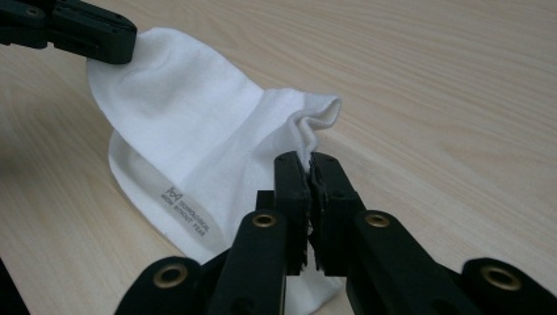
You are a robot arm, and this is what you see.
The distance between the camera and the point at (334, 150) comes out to 20.2 cm.
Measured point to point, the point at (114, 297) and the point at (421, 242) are 17.8 cm apart.
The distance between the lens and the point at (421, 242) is 16.3 cm.
